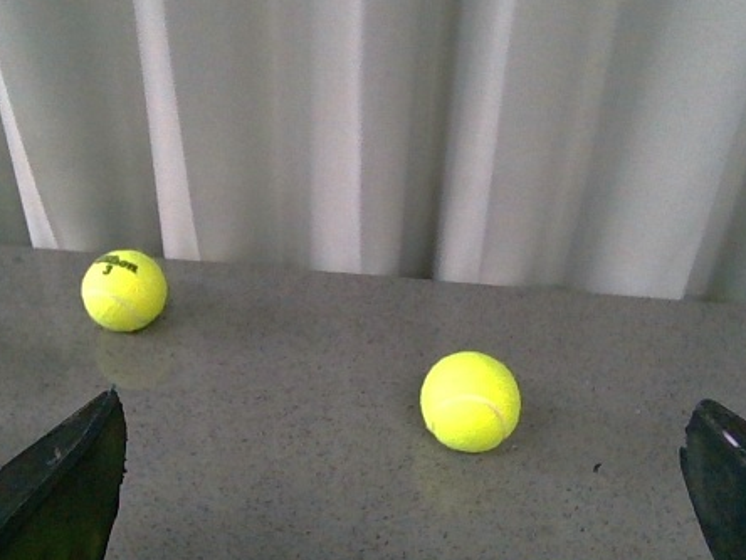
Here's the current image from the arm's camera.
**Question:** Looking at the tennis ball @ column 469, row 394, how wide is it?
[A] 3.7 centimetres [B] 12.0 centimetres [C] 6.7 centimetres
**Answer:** [C] 6.7 centimetres

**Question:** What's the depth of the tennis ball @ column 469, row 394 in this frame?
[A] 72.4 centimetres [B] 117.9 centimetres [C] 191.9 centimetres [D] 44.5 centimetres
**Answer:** [D] 44.5 centimetres

